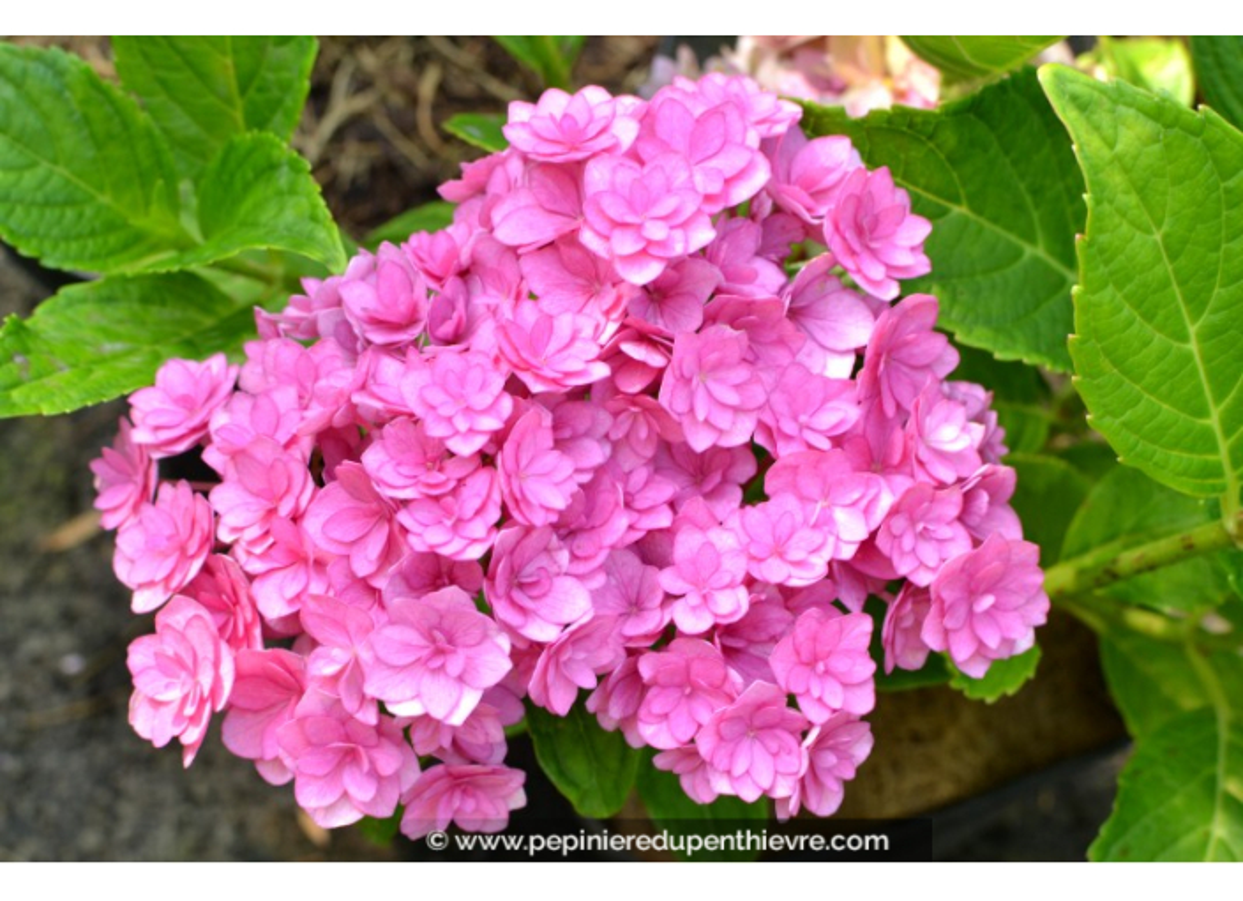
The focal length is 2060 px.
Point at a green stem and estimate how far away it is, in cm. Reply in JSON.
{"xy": [1132, 560], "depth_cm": 47.3}
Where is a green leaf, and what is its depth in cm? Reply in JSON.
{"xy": [984, 211], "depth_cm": 48.8}
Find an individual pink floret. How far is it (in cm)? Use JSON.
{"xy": [179, 677], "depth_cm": 40.7}
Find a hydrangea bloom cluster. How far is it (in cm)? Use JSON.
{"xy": [581, 479], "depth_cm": 40.3}
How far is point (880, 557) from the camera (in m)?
0.42
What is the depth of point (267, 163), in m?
0.47
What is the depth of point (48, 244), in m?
0.48
